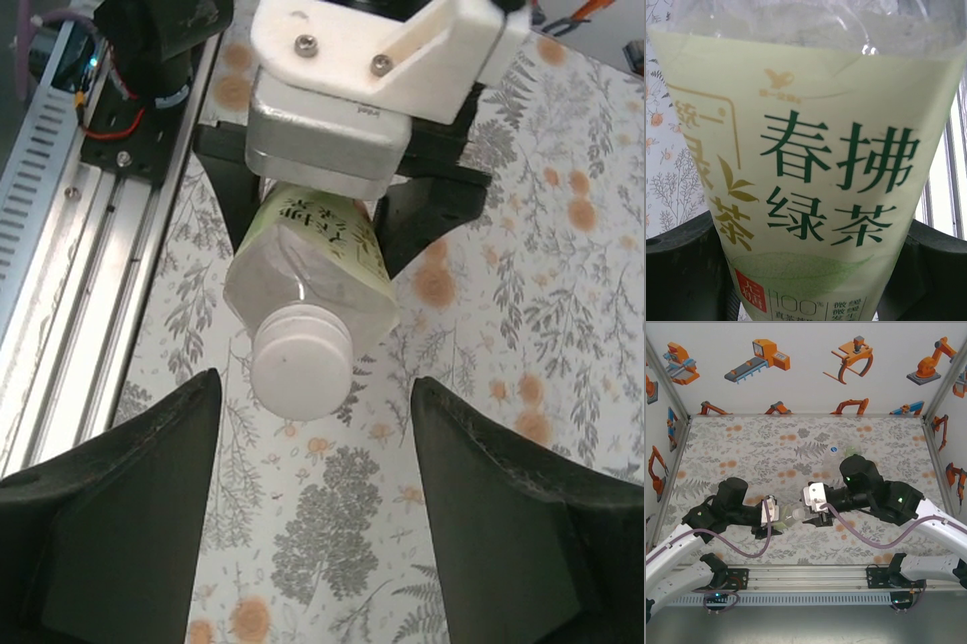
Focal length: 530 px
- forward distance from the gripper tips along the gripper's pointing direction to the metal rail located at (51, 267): 22 cm
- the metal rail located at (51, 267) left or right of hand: Left
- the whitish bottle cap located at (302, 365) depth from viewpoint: 15 cm
